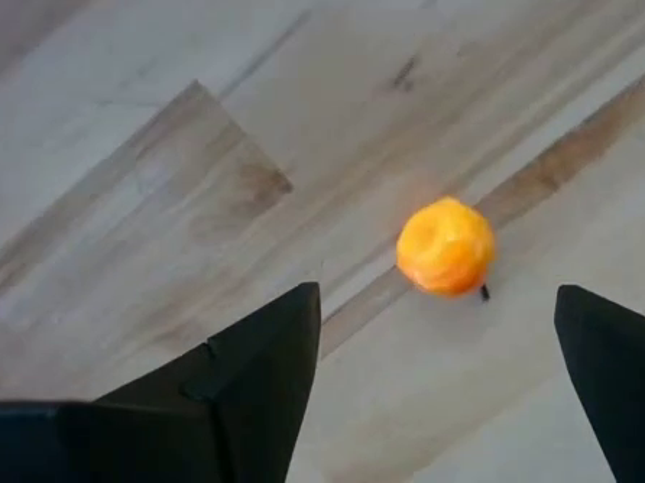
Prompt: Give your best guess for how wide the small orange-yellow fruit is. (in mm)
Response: 30 millimetres.

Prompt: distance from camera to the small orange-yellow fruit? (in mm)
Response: 144 millimetres.

